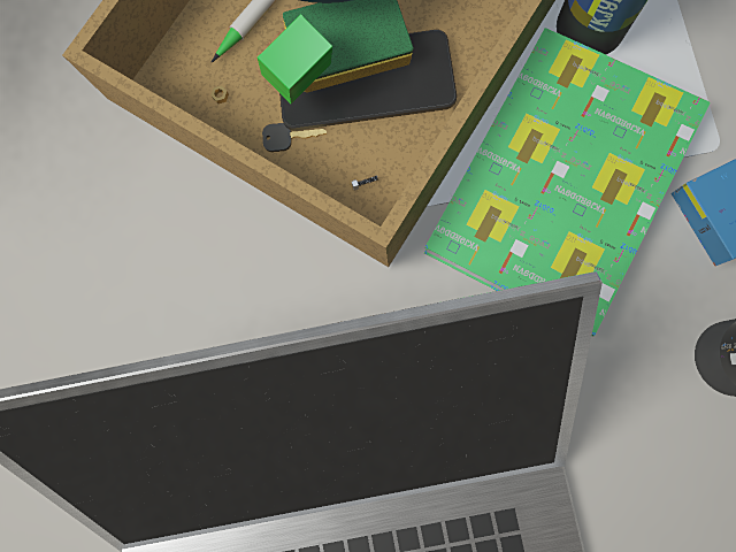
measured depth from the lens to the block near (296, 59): 45.1 centimeters
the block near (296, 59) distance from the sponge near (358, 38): 7.5 centimeters
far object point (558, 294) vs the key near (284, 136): The key near (284, 136)
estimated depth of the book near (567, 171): 49.4 centimeters
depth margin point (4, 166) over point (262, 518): 8.6 centimeters
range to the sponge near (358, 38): 50.0 centimeters
